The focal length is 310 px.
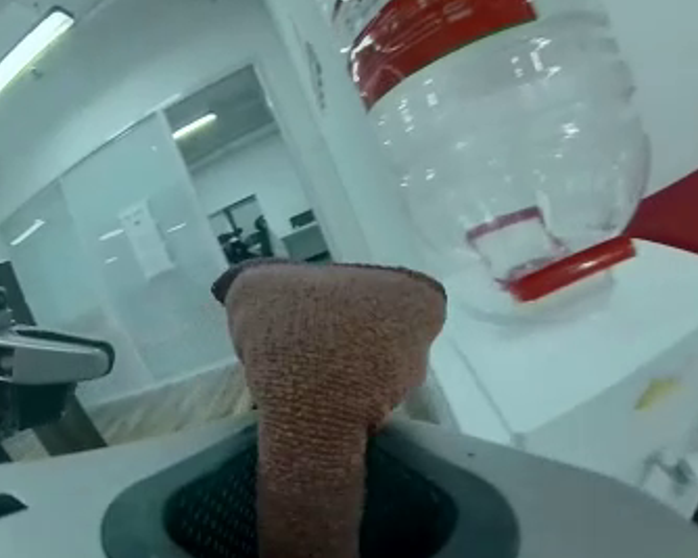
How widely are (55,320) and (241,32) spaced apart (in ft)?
10.899

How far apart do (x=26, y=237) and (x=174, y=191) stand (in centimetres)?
178.5

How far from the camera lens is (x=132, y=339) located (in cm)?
262.1

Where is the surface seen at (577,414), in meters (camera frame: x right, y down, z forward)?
(0.150, 0.090, 0.179)

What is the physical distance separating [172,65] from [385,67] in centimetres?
284.5

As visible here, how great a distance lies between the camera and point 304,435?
0.080m

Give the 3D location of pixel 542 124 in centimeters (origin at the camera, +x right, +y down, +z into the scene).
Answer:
(13.2, -10.1, 18.3)

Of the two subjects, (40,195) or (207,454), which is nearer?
(207,454)

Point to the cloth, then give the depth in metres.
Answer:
[320, 389], 0.082 metres

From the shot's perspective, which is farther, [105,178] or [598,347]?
[105,178]

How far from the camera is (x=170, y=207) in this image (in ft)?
7.865

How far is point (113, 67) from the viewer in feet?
6.363

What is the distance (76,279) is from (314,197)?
96.46 inches

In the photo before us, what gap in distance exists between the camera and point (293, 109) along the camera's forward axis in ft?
7.307

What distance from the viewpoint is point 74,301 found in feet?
8.038

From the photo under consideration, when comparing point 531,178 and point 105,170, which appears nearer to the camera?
point 531,178

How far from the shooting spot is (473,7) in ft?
0.515

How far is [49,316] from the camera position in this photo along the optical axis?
242.7cm
